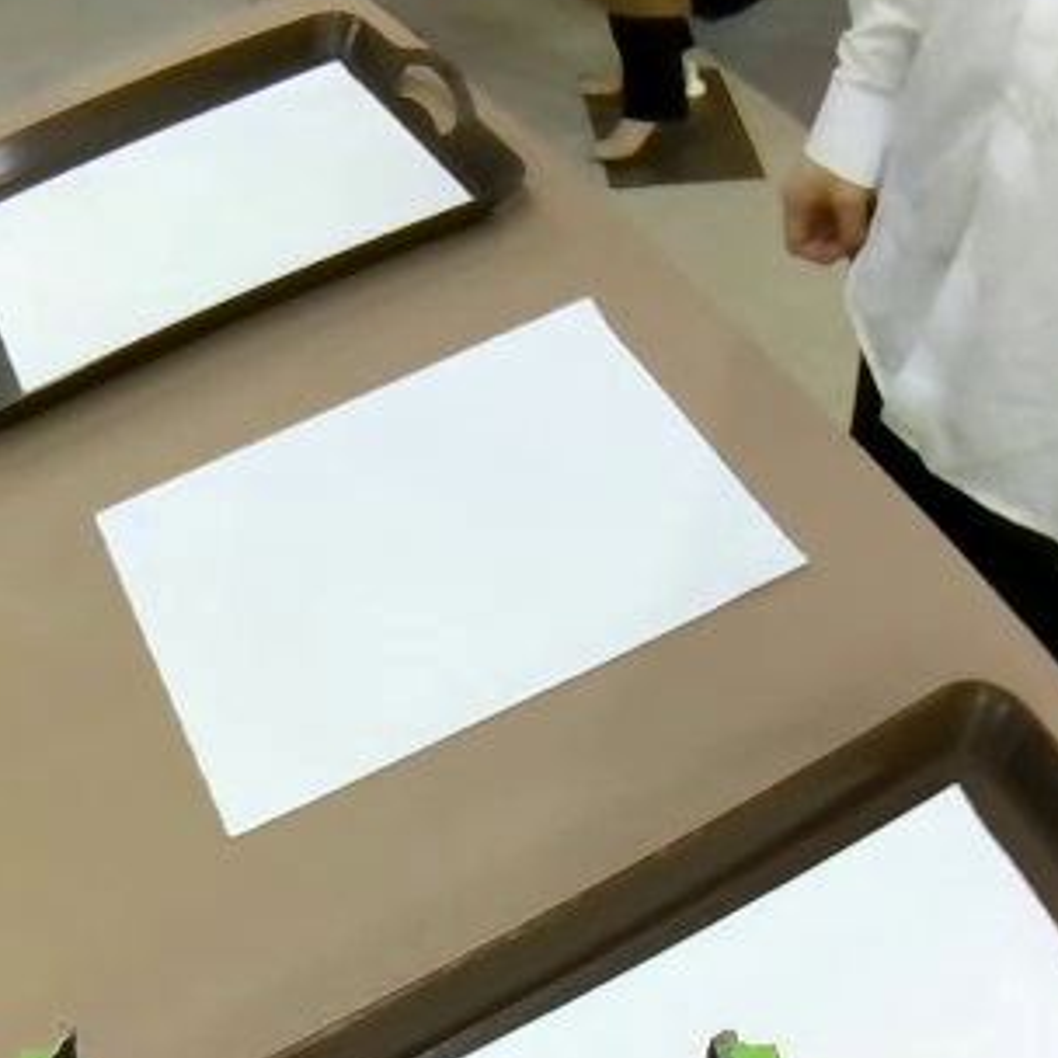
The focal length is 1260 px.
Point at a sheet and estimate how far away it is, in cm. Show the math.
Position in the image: (450, 555)
Edges: (160, 678), (689, 429)
Span in the image = sqrt((689 - 160)^2 + (678 - 429)^2) = 585 px
Physical span: about 29.2 cm
Distance = focal length * physical span / span in the image = 1260 * 29.2 / 585 = 62.9 cm
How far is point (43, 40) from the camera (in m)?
2.753
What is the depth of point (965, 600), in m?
0.545
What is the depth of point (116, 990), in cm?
51.4
